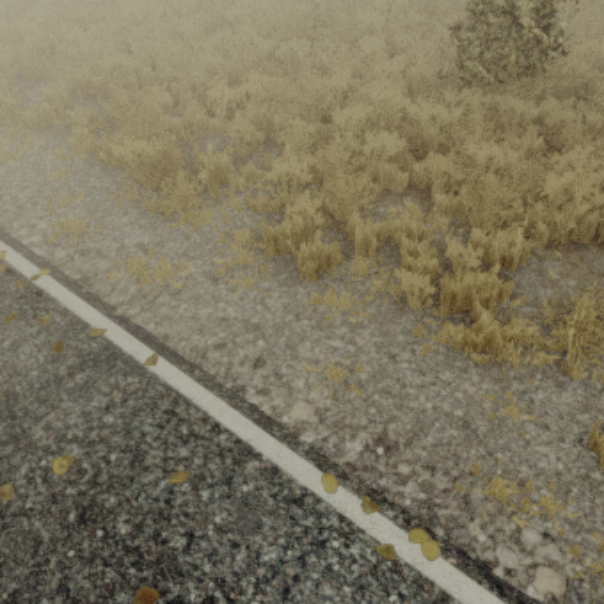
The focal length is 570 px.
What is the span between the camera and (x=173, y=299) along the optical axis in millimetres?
5714

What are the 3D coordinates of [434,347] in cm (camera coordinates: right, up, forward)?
(115, -39, 517)

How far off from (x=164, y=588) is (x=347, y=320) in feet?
9.10

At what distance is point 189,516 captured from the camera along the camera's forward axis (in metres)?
3.93

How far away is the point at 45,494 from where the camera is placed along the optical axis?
4.02m

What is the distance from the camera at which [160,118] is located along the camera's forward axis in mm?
7759

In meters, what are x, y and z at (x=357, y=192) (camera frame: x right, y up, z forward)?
(0.58, 1.19, 6.17)

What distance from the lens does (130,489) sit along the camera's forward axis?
4.06 m

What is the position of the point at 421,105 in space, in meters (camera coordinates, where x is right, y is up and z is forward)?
(1.51, 2.52, 7.32)

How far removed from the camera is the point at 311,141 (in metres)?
7.53

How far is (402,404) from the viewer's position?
4.76m

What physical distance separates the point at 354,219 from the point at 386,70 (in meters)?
4.00

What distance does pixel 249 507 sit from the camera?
13.1ft

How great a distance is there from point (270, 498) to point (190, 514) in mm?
563

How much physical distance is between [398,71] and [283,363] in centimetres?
570

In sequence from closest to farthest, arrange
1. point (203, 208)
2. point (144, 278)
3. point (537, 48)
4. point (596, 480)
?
point (596, 480), point (144, 278), point (203, 208), point (537, 48)

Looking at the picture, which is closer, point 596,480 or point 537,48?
point 596,480

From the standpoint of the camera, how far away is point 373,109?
755 centimetres

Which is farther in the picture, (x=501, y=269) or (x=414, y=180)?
(x=414, y=180)

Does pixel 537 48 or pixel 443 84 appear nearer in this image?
pixel 537 48

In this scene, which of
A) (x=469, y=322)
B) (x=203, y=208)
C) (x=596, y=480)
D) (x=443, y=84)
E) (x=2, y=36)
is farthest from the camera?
(x=2, y=36)

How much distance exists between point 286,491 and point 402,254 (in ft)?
8.53

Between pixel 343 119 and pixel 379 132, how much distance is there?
49cm
